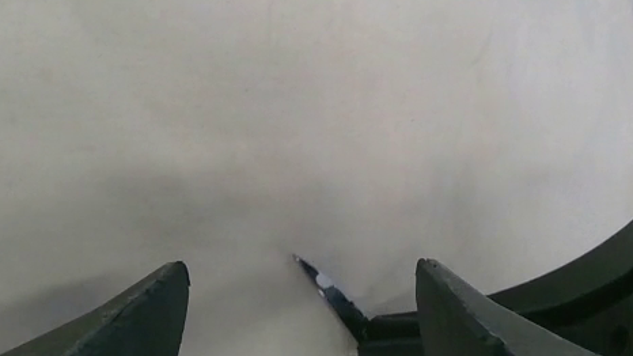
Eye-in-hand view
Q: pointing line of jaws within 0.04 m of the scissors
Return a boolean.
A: False
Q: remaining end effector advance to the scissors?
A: 0.030 m.
